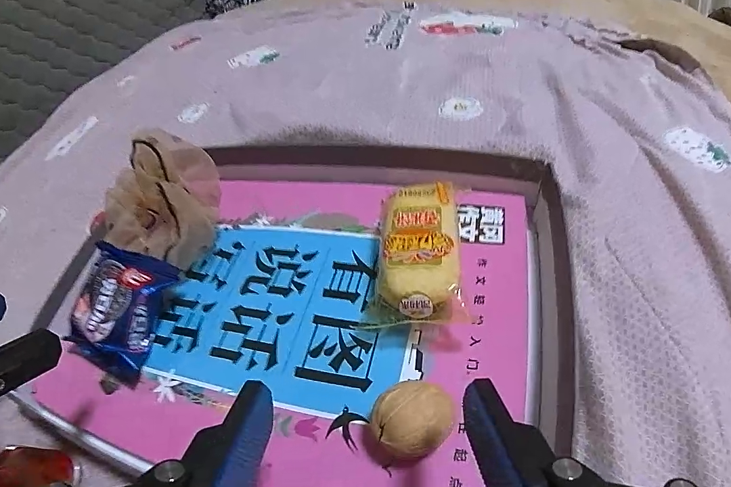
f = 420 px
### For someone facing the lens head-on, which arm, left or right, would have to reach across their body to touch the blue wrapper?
Left

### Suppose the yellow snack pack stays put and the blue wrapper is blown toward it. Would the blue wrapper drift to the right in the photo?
Yes

